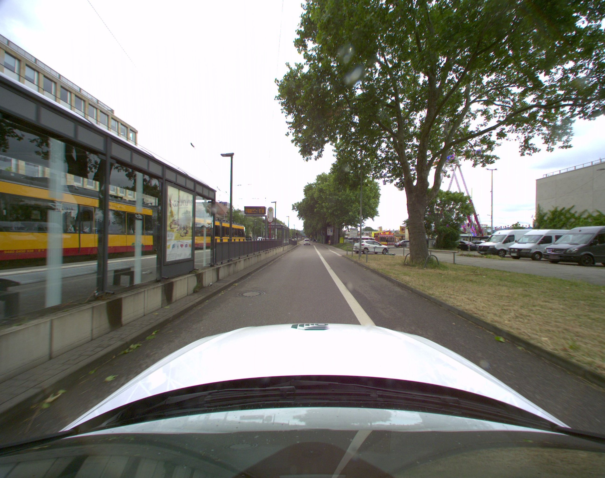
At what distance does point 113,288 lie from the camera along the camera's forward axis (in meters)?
3.67

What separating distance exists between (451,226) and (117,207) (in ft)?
113

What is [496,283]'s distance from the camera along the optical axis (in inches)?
272

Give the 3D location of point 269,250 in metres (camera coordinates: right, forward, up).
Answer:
(-3.06, 18.46, -1.03)

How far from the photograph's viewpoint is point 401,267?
11047 millimetres

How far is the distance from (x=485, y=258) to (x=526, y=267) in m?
6.52

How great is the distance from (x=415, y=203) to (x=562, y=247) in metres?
11.0

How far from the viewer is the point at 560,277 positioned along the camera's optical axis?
26.0ft

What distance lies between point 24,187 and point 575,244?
93.6 ft

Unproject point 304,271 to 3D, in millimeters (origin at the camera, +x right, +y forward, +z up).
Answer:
(-93, 10815, -1603)

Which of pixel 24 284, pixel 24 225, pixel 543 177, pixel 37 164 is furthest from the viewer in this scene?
pixel 543 177

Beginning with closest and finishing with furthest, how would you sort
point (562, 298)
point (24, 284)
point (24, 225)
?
point (24, 284) < point (562, 298) < point (24, 225)

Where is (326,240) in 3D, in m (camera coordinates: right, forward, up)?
(5.77, 65.48, -0.72)

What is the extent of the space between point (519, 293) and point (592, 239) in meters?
14.7

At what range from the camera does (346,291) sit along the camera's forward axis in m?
6.53

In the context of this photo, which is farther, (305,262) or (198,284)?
(305,262)

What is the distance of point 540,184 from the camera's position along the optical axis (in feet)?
149

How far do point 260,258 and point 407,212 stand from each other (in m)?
9.23

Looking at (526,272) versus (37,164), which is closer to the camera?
(37,164)

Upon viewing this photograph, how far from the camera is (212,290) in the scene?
21.0 ft

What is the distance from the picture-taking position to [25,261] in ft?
29.6

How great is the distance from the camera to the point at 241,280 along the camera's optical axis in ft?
28.2

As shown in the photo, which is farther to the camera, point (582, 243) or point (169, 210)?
point (582, 243)
